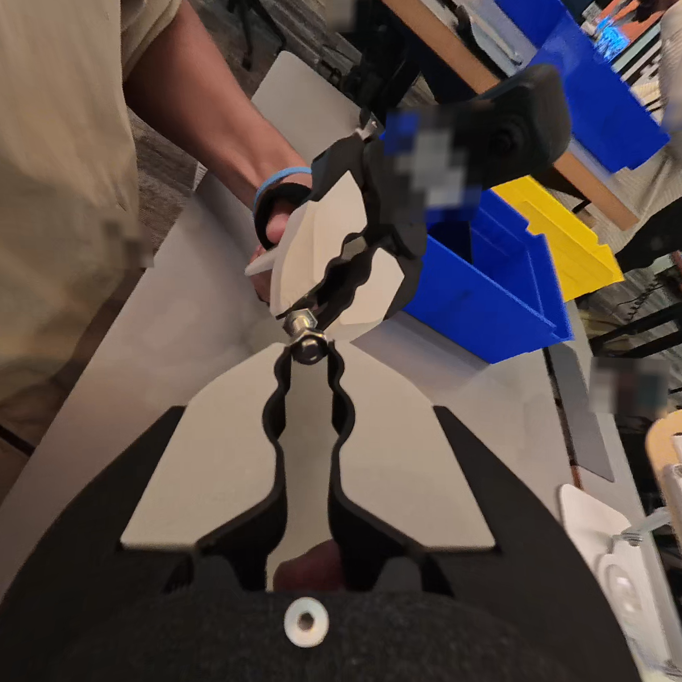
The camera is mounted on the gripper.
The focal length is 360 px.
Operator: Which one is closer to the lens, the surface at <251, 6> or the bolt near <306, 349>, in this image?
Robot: The bolt near <306, 349>
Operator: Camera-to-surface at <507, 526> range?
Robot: 2.6 inches
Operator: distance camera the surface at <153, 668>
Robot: 1.5 inches
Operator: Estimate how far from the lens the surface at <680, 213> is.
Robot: 55.9 inches
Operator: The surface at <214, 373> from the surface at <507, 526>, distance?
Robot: 10.0 inches
